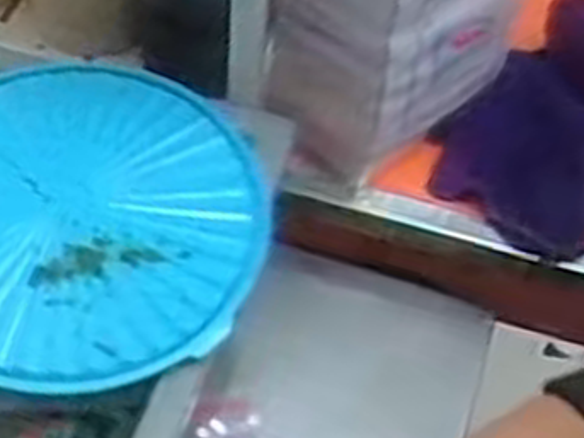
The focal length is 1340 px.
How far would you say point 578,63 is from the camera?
813 millimetres

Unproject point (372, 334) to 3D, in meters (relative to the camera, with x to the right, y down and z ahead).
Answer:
(0.046, 0.067, 0.806)

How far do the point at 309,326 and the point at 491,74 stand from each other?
181mm

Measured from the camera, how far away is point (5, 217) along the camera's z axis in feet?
2.28

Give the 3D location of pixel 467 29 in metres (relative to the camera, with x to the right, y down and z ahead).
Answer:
(0.094, -0.102, 0.740)

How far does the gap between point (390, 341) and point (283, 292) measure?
2.73 inches

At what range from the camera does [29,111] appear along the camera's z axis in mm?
739

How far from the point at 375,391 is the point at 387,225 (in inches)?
3.69

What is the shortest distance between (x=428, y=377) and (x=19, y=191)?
25.5 cm

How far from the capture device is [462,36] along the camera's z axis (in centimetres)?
74.2

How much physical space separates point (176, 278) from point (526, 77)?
0.26 m

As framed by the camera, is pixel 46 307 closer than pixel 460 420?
Yes

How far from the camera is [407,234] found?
78.9 cm

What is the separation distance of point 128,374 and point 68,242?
79 mm

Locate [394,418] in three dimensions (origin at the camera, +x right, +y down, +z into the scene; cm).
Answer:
(5.5, 10.9, 76.5)

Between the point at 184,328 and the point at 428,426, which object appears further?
the point at 428,426

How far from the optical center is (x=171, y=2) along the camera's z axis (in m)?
0.79

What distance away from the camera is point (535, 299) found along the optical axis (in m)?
0.80

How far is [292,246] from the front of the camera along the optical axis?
2.722ft

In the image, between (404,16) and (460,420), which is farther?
(460,420)

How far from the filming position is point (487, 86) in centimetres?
80.0
